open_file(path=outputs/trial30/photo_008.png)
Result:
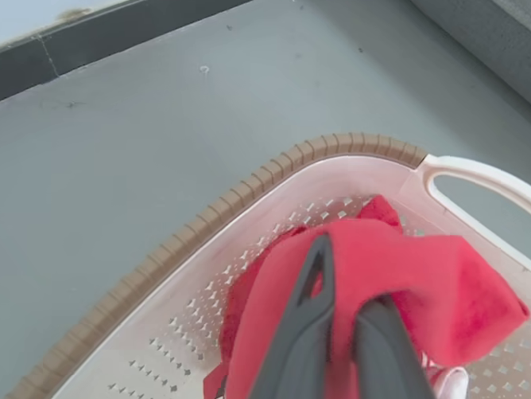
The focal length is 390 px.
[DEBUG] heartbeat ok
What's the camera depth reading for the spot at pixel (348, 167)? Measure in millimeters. 205 millimetres.
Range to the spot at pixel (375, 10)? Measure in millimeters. 478 millimetres.
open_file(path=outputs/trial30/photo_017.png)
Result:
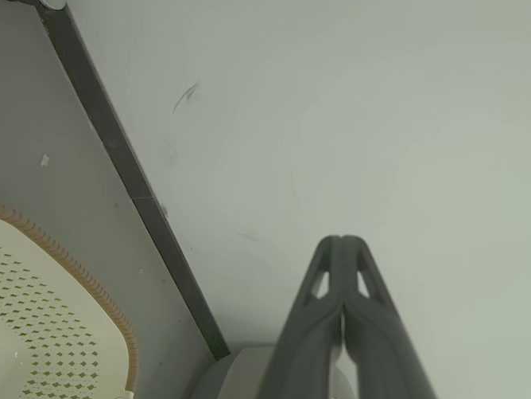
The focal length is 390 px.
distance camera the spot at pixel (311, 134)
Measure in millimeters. 572 millimetres.
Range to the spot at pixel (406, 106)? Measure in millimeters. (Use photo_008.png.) 418 millimetres.
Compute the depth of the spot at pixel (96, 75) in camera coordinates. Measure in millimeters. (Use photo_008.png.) 380 millimetres.
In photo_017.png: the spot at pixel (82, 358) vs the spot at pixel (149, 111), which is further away The spot at pixel (149, 111).
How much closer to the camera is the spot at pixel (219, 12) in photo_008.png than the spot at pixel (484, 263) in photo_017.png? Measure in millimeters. 178 millimetres.
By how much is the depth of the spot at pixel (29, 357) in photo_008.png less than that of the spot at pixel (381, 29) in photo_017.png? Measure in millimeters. 182 millimetres.
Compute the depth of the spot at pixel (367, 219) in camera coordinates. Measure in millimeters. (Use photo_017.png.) 631 millimetres.
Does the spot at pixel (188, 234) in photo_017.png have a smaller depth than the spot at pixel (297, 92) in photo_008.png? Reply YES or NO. NO.
